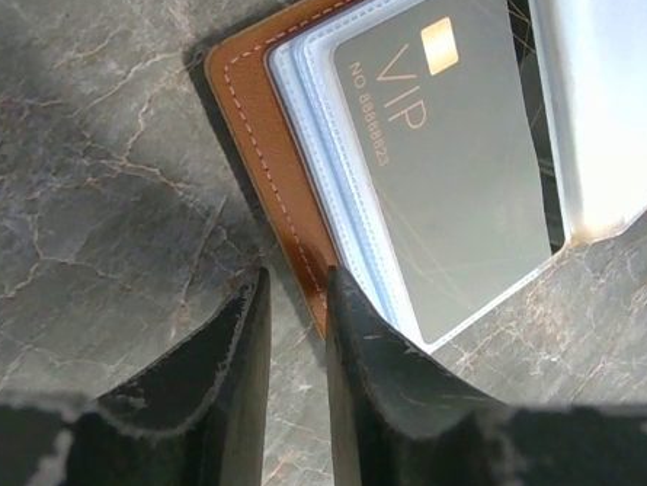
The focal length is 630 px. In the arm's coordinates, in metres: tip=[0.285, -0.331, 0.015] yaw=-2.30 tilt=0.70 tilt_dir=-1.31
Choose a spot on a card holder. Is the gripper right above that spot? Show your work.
Card holder: at (608, 117)
Going straight down, the gripper lands at: (295, 281)
Offset right in the image ≈ 0.088 m
Offset up in the image ≈ 0.034 m
Image right, in the arm's axes = (cos(yaw), sin(yaw)) = (cos(-2.30), sin(-2.30)) = (-0.666, -0.746)
Image up, in the arm's axes = (-sin(yaw), cos(yaw)) = (0.746, -0.666)
Move = offset right × image right + offset up × image up = 0.088 × (-0.666, -0.746) + 0.034 × (0.746, -0.666) = (-0.033, -0.088) m
New position = tip + move = (0.285, -0.331) + (-0.033, -0.088) = (0.252, -0.419) m
Distance to move = √((-0.033)² + (-0.088)²) = 0.094 m
Lined up (within 0.02 m)? 0.094 ≥ 0.02, so no
